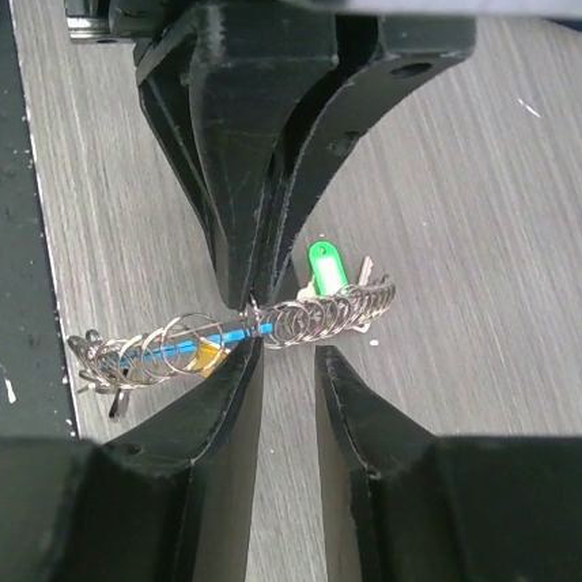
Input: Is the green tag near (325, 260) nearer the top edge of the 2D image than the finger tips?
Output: Yes.
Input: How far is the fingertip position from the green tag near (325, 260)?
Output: Approximately 0.20 m.
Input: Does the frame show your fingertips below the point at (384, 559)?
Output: No.
